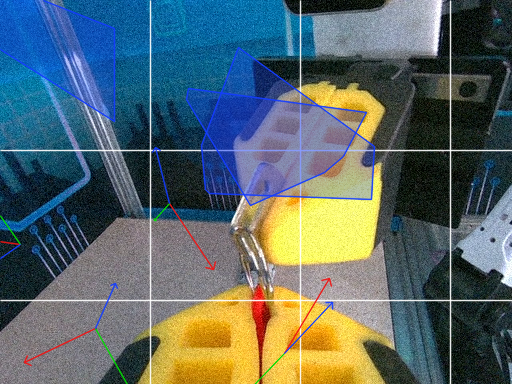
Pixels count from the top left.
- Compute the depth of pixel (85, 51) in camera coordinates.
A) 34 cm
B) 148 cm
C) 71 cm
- C
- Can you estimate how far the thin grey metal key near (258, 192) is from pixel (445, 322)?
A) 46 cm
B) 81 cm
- A
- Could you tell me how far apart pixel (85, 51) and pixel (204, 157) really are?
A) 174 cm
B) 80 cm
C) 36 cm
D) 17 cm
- C
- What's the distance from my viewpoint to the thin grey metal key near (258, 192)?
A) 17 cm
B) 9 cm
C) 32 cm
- B
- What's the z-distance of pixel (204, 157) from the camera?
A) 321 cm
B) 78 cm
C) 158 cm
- B
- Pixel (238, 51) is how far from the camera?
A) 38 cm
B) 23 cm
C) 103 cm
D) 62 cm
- D
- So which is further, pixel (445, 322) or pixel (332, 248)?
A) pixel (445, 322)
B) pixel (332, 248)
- A
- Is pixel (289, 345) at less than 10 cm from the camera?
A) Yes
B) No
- A
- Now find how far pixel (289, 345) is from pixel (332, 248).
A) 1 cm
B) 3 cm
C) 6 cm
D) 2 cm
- B
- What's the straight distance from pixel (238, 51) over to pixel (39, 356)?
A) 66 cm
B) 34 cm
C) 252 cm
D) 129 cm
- A
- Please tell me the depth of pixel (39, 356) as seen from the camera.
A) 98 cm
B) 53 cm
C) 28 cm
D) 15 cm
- B
